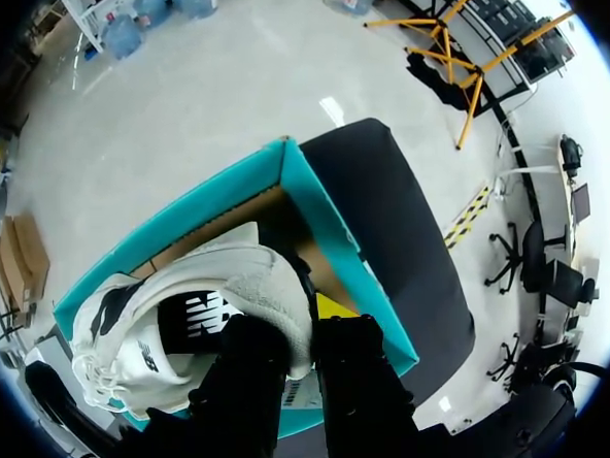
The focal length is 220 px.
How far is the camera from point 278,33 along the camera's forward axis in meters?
1.11

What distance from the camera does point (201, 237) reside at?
30.5 cm

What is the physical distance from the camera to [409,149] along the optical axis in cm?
124.5

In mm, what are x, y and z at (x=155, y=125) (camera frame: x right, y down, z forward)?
(-916, -617, 987)

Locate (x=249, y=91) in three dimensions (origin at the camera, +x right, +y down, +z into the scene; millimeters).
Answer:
(-330, -816, 1086)

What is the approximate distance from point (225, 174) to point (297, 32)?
1698mm

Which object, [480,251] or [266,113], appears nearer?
[266,113]

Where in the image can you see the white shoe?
[194, 303]

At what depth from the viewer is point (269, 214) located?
0.32m

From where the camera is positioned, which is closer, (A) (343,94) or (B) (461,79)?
(A) (343,94)

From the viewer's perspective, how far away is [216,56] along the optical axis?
104.0 cm

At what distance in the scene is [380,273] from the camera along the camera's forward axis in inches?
14.22

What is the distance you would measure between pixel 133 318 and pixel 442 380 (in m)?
0.68

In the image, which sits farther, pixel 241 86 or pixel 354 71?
pixel 354 71

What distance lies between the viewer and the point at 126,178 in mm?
961

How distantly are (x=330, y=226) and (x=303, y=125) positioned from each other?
108.6 cm

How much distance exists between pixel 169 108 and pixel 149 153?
0.997 ft

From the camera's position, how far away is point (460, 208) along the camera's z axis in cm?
131.7

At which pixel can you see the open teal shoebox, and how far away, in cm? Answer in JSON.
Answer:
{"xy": [359, 267], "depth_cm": 20.9}
